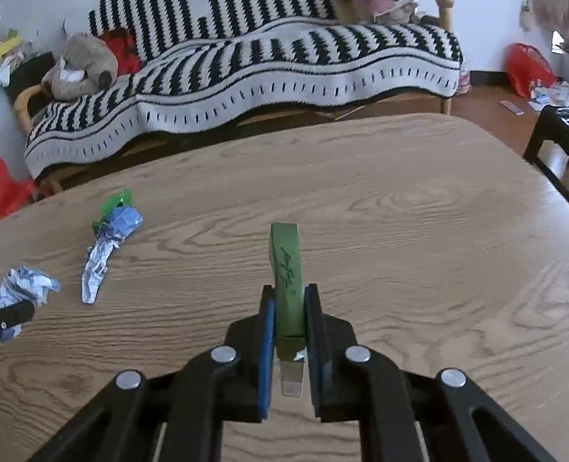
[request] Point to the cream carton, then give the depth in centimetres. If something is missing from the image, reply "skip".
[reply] skip
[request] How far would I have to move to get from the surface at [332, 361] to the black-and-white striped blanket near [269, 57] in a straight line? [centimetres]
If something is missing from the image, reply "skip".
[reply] approximately 91.1 centimetres
